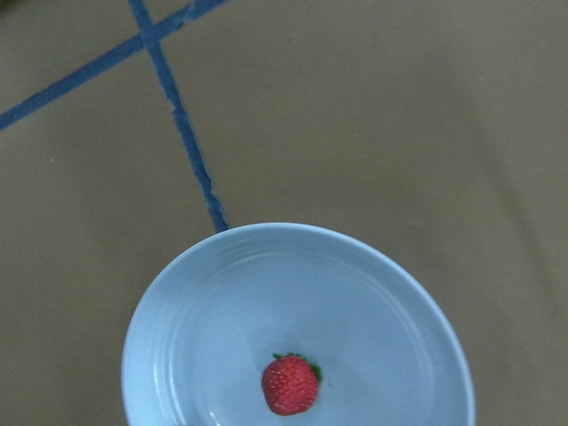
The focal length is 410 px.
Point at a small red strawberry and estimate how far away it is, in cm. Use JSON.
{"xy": [290, 379], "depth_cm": 22.9}
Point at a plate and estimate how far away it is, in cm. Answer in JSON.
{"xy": [259, 290], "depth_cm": 24.0}
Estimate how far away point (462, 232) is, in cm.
21.8
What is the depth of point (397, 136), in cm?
22.2
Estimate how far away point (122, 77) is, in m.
0.26
